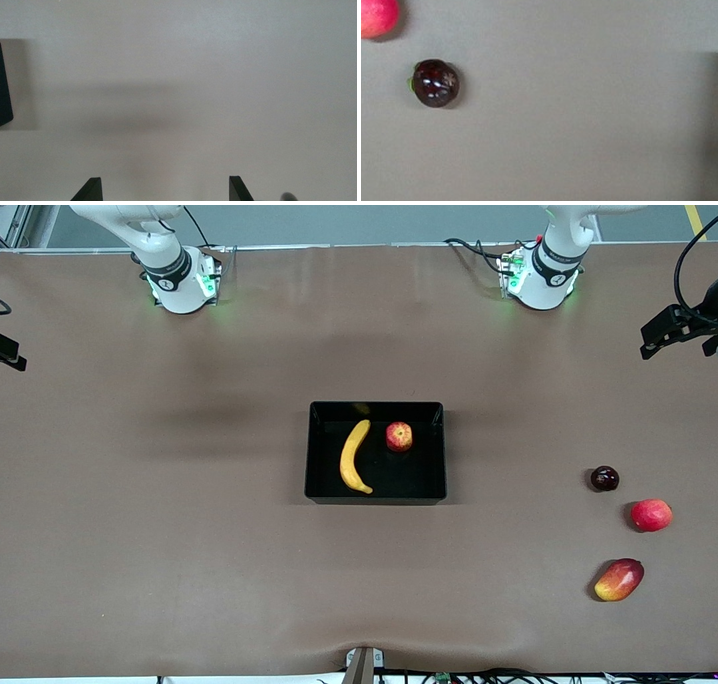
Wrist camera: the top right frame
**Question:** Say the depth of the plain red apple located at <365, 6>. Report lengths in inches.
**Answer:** Somewhere near 21.2 inches.

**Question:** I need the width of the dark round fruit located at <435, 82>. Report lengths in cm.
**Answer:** Just about 5.9 centimeters.

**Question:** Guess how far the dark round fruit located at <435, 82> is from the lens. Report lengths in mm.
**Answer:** 560 millimeters, roughly.

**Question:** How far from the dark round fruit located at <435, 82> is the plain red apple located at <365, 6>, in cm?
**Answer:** The distance is about 12.1 centimeters.

